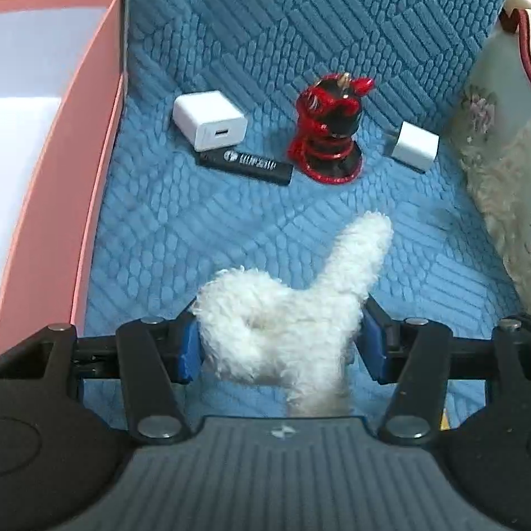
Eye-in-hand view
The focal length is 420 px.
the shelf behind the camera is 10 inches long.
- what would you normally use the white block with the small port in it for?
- charging devices
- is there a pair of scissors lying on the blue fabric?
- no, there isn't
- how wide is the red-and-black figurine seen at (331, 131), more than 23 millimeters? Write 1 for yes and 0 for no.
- 1
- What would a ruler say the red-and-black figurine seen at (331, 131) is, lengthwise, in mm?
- 99 millimeters
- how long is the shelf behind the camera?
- the shelf is 10 inches long.
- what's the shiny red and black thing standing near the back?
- it's a small glossy figurine.
